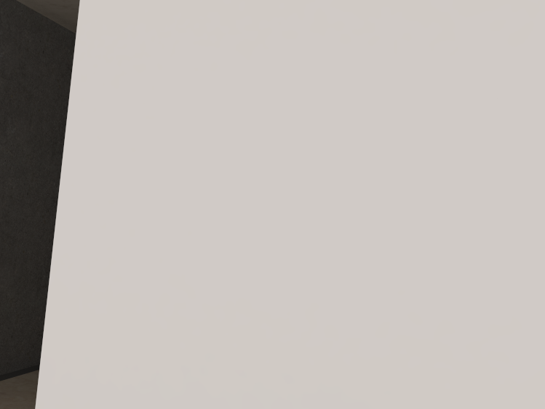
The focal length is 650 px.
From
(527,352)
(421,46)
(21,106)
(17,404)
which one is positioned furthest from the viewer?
(21,106)

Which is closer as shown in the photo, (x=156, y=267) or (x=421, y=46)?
(x=421, y=46)

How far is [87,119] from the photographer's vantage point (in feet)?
5.75

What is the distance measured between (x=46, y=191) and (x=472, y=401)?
12.6 ft

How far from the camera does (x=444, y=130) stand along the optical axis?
150 centimetres

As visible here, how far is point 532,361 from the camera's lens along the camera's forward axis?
142 centimetres

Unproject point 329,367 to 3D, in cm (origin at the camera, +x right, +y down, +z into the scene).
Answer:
(13, 38, 153)

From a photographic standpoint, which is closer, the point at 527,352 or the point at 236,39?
the point at 527,352

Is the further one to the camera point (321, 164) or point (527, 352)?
point (321, 164)

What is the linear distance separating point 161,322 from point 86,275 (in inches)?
10.0

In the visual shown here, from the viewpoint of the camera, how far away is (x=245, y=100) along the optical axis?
5.35 feet

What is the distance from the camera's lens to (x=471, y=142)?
1.48m

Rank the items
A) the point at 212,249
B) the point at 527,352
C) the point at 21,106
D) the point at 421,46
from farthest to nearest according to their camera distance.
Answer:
the point at 21,106, the point at 212,249, the point at 421,46, the point at 527,352

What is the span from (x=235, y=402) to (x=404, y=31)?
3.22 ft

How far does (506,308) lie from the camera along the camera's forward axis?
144 cm

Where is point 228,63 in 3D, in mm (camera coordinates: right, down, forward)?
(-112, -360, 1649)

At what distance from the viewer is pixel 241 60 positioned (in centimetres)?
164

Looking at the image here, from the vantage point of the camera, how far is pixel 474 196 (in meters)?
1.47

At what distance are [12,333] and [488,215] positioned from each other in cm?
381

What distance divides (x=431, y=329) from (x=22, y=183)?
358 cm

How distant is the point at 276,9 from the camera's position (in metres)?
1.62

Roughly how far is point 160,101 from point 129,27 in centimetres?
23

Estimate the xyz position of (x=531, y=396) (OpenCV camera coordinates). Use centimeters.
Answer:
(55, 41, 141)
